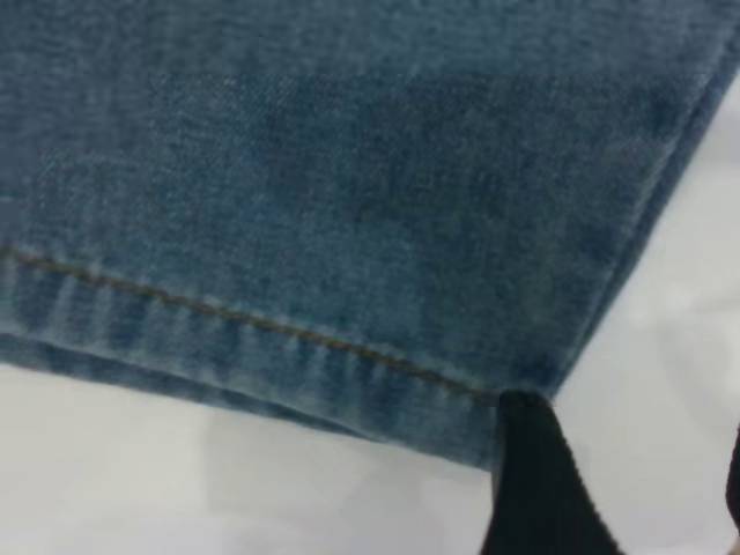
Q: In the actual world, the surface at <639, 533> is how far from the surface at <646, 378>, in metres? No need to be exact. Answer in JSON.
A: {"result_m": 0.04}
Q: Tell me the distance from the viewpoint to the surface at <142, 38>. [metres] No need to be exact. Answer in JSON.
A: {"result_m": 0.14}
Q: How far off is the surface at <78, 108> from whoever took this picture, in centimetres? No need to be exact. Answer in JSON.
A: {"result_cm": 14}
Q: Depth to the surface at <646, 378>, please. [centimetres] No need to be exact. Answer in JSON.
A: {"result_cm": 17}
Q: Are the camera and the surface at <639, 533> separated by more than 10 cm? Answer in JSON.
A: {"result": true}
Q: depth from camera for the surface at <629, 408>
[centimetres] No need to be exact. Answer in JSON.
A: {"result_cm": 17}
